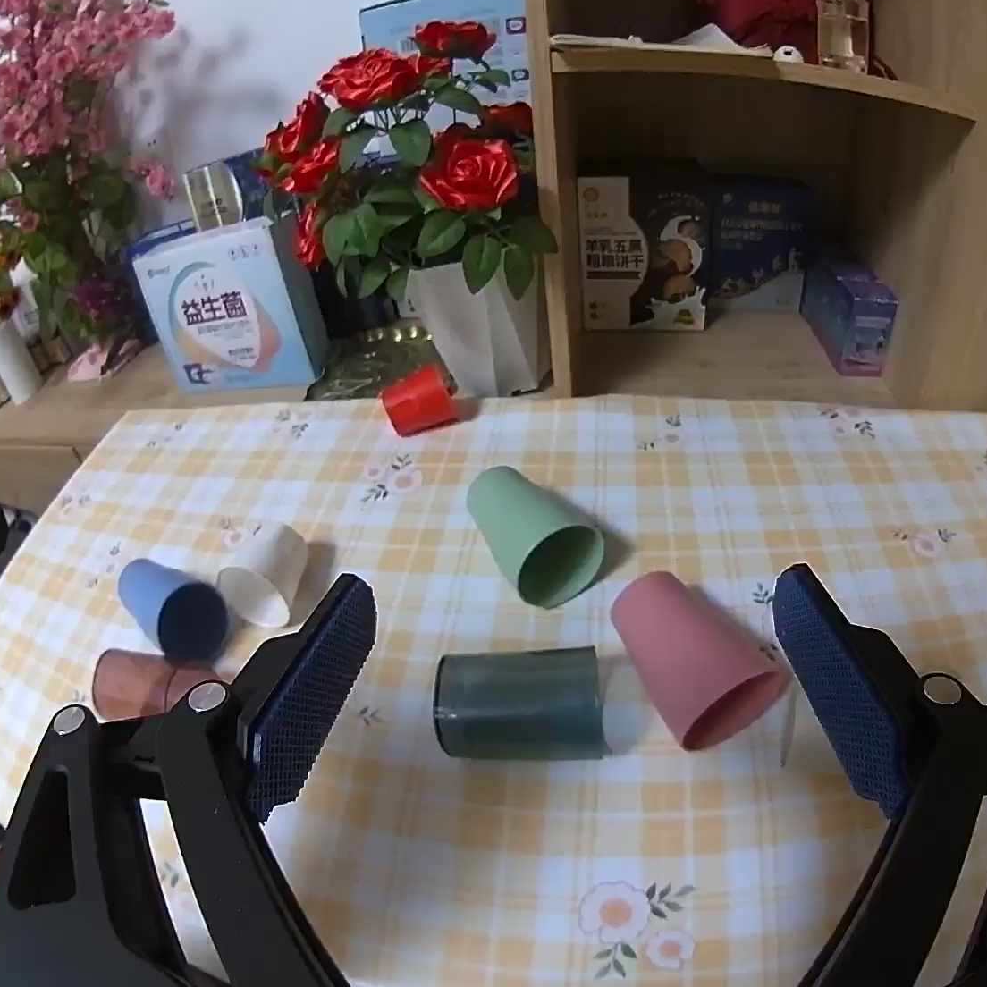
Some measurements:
distance the blue cup at x=178, y=611 to the pink cup at x=710, y=679:
378 millimeters.
length estimate for the green cup at x=511, y=518:
117 millimeters.
width of the green cup at x=511, y=518:
64 millimeters.
